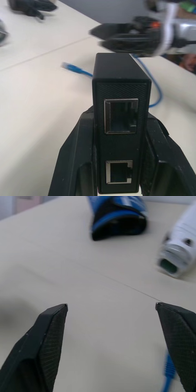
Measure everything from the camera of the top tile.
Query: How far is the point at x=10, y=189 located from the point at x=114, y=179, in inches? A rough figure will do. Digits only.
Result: 5
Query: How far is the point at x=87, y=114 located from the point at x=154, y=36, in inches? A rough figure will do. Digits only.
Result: 9
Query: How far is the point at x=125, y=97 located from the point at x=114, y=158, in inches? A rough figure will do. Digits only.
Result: 1
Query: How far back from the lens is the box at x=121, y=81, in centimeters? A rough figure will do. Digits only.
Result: 6
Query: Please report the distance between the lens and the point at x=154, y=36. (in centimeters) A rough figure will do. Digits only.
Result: 26
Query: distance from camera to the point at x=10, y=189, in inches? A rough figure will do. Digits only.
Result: 6
